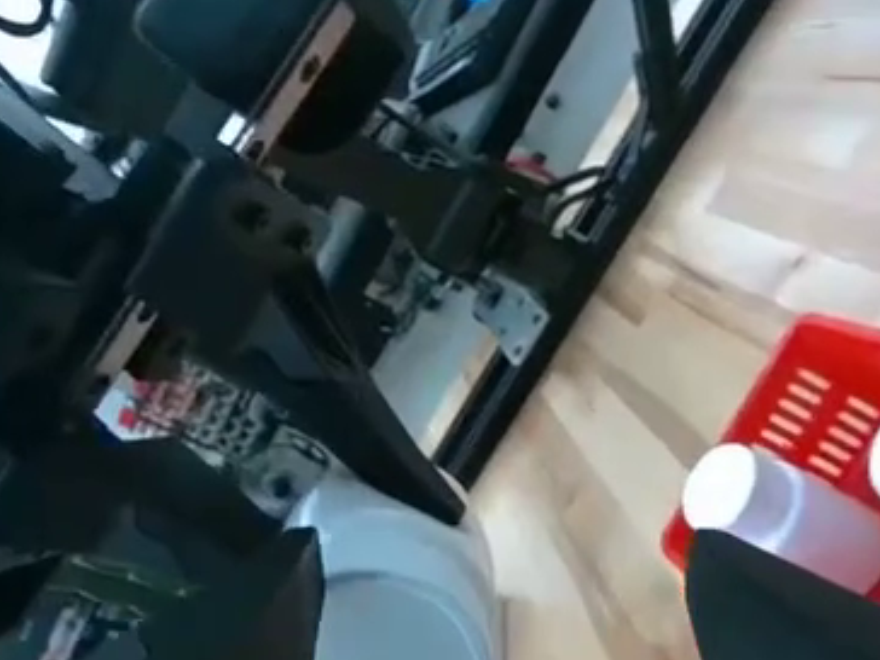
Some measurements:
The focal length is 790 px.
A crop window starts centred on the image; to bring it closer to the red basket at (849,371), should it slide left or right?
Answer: Right
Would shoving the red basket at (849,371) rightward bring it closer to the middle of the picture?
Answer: No
